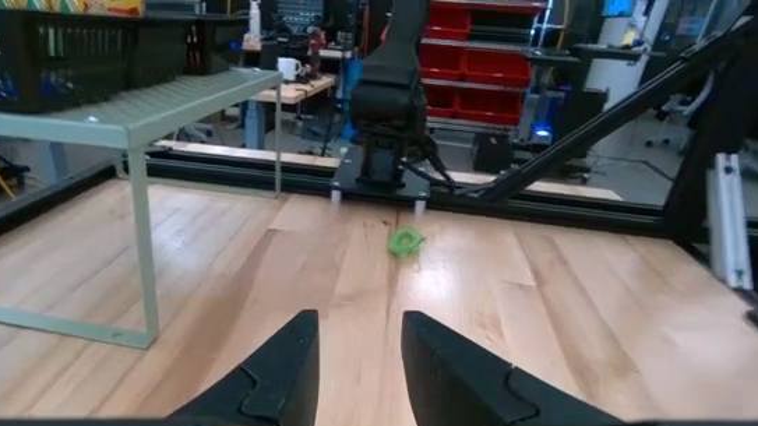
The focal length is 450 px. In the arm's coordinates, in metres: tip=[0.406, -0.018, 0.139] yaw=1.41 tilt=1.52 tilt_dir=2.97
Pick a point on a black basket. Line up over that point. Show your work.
Black basket: pixel (28, 62)
Spot straight below the gripper: below the picture
Offset right in the picture ≈ -0.169 m
Offset up in the picture ≈ 0.167 m
Picture right, in the arm's axes = (cos(yaw), sin(yaw)) = (cos(1.41), sin(1.41)) = (0.160, 0.987)
Picture up, in the arm's axes = (-sin(yaw), cos(yaw)) = (-0.987, 0.160)
Move = offset right × picture right + offset up × picture up = -0.169 × (0.160, 0.987) + 0.167 × (-0.987, 0.160) = (-0.192, -0.140) m
New position = tip + move = (0.406, -0.018) + (-0.192, -0.140) = (0.214, -0.158) m
Length of the move = √((-0.192)² + (-0.140)²) = 0.238 m
Lined up before moving (within 0.02 m)? 0.238 ≥ 0.02, so no
